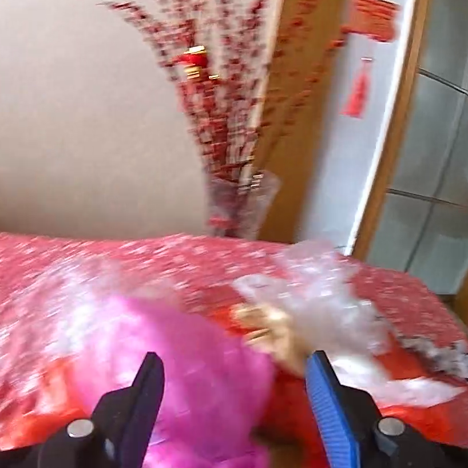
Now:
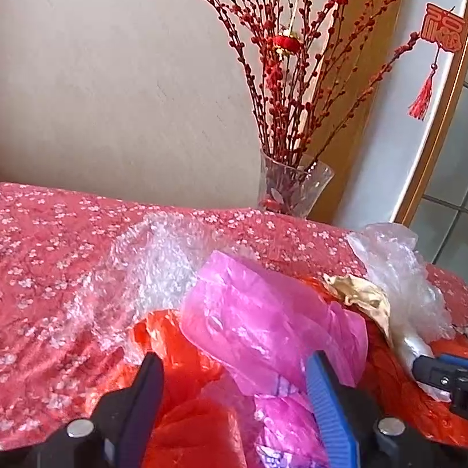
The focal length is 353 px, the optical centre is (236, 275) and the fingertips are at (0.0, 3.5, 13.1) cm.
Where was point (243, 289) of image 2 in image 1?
[133, 333]
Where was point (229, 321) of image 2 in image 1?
[115, 367]
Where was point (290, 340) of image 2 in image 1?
[171, 385]
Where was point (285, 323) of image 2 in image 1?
[168, 368]
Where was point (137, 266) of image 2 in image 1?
[47, 313]
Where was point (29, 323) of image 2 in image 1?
out of view
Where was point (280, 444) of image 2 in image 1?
out of view
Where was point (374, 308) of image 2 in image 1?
[280, 339]
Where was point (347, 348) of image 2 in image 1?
[241, 387]
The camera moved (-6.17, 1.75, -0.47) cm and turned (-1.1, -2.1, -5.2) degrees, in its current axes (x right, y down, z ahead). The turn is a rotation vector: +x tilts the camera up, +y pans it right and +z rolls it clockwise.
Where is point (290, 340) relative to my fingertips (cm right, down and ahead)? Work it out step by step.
Match in image 1: (171, 385)
Lens distortion: small
Without the rotation = (171, 385) rotated by (1.1, 2.1, 5.2) degrees = (175, 371)
Parallax in x = 175 - 290 = -115 px
Pixels from centre = 175 - 236 = -61 px
Depth = (focal length * move right - pixels from centre * move ahead) / parallax = (353 * (-6.17) - (-61) * (-0.47)) / (-115) = (-2178.01 - 28.67) / (-115) = -2206.68 / (-115) = 19.2 cm
Right of the camera = (x - centre x) * depth / focal length = (290 - 236) * 19.2 / 353 = 2.9 cm
Down from the camera = (y - centre y) * depth / focal length = (340 - 275) * 19.2 / 353 = 3.5 cm
From the fingertips = (right, down, depth) - fingertips = (2.9, 3.5, 19.2) - (0.0, 3.5, 13.1) = (2.9, 0.0, 6.1) cm
If I closed now, would that point be between the fingertips? no
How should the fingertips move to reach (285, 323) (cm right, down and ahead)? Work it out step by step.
Match in image 1: (168, 368)
Lens distortion: small
Without the rotation = (168, 368) rotated by (1.1, 2.1, 5.2) degrees = (174, 354)
Parallax in x = 174 - 285 = -111 px
Pixels from centre = 174 - 236 = -62 px
Depth = (focal length * move right - pixels from centre * move ahead) / parallax = (353 * (-6.17) - (-62) * (-0.47)) / (-111) = (-2178.01 - 29.14) / (-111) = -2207.15 / (-111) = 19.9 cm
Right of the camera = (x - centre x) * depth / focal length = (285 - 236) * 19.9 / 353 = 2.8 cm
Down from the camera = (y - centre y) * depth / focal length = (323 - 275) * 19.9 / 353 = 2.7 cm
From the fingertips = (right, down, depth) - fingertips = (2.8, 2.7, 19.9) - (0.0, 3.5, 13.1) = (2.8, -0.8, 6.8) cm
If I closed now, would that point be between the fingertips? no
